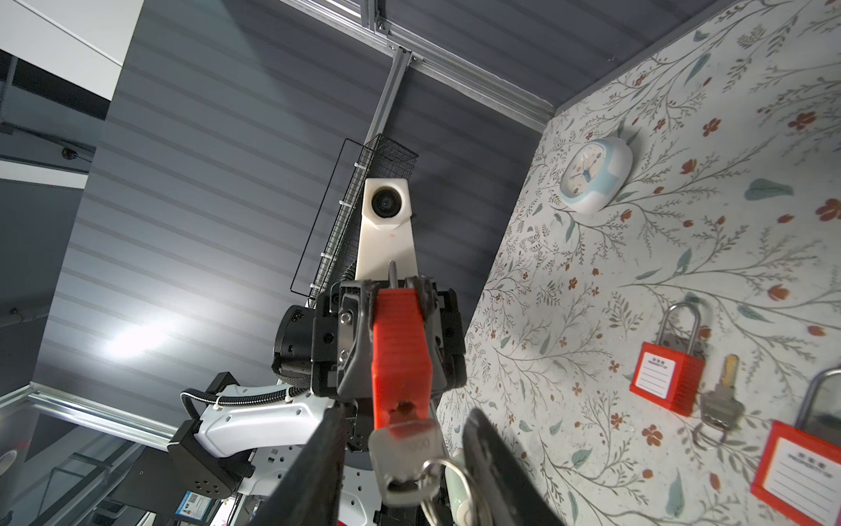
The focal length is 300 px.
- If the red padlock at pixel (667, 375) were shoved to the right across the picture, would it head toward the middle or the edge?
- the edge
- Of the gripper's left or right sides in the wrist camera view, which one lacks the red padlock?
- left
